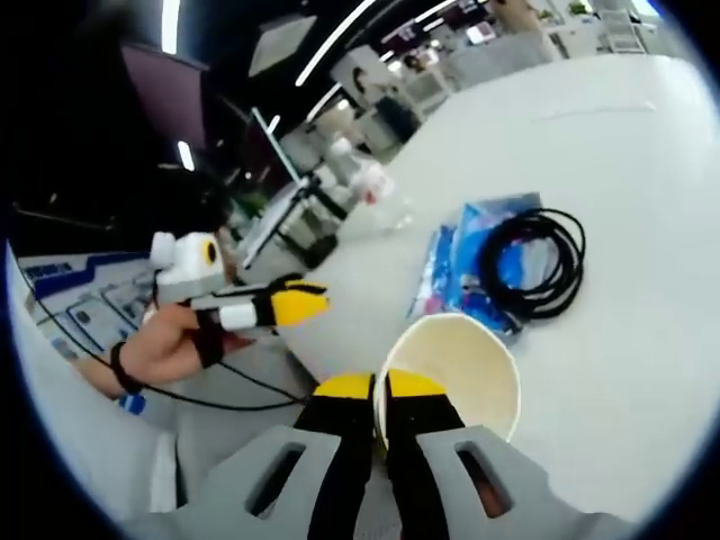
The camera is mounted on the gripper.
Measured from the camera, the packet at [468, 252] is 0.219 metres away.
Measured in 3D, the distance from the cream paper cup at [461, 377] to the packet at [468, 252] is 0.139 metres.
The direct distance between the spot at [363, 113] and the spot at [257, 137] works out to 3.917 metres.
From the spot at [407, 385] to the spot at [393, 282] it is 0.241 metres.
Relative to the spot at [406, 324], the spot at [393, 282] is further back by 0.064 metres.
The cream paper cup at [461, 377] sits 0.110 metres from the camera.
